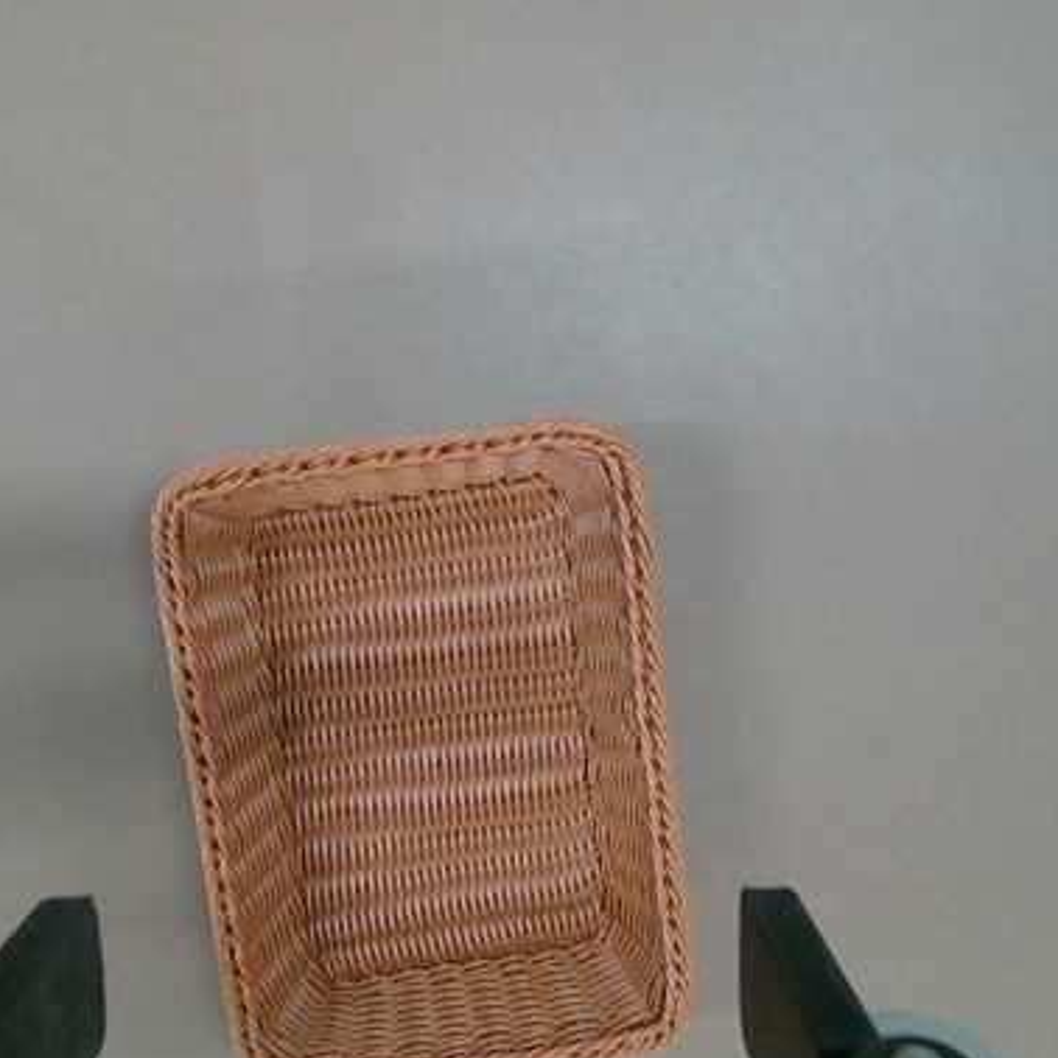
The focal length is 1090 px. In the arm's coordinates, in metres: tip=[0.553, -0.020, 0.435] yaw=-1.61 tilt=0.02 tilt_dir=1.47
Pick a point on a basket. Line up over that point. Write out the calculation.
Basket: pixel (404, 452)
Where the gripper would land: (484, 537)
Error right in the picture ~ -0.037 m
Error up in the picture ~ 0.050 m
Picture right, in the arm's axes = (cos(yaw), sin(yaw)) = (cos(-1.61), sin(-1.61)) = (-0.039, -0.999)
Picture up, in the arm's axes = (-sin(yaw), cos(yaw)) = (0.999, -0.039)
Move = error right * picture right + error up * picture up = -0.037 * (-0.039, -0.999) + 0.050 * (0.999, -0.039) = (0.051, 0.035) m
New position = tip + move = (0.553, -0.020) + (0.051, 0.035) = (0.604, 0.015) m
Distance to move = sqrt(0.051**2 + 0.035**2) = 0.062 m
Lined up to begin with (within 0.02 m)? 0.062 >= 0.02, so no
